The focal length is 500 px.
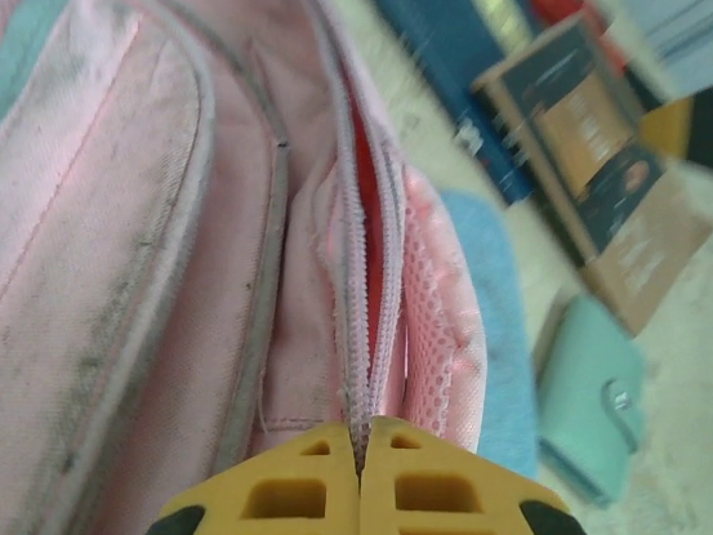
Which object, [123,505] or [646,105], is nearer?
[123,505]

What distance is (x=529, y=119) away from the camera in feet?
1.068

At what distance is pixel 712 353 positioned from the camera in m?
0.422

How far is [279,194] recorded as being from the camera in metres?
0.184

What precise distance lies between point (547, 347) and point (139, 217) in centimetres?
25.2

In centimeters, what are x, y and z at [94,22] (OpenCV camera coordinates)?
(-9.9, -9.3, 18.7)

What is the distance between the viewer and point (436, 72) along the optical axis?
0.319m

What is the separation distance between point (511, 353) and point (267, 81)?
0.553 feet

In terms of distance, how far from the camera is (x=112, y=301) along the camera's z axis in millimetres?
155

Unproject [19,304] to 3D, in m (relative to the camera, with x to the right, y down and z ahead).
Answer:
(-0.102, 0.011, 0.150)

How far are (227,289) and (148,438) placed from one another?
0.174 feet

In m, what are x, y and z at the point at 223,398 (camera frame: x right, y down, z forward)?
(-0.042, 0.041, 0.158)

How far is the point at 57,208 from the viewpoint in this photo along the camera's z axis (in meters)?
0.163

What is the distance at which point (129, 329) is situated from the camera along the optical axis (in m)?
0.153

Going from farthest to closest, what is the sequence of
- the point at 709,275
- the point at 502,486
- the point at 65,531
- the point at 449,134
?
the point at 709,275, the point at 449,134, the point at 65,531, the point at 502,486

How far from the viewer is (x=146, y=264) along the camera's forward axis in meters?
0.162

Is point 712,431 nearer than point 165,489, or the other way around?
point 165,489

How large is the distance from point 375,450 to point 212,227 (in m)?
0.127

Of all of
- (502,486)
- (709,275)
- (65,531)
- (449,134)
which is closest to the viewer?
(502,486)

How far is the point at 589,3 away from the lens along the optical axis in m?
0.429

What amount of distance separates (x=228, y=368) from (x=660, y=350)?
0.353 meters

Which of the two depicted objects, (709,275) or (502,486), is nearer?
(502,486)

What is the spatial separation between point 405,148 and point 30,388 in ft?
0.743
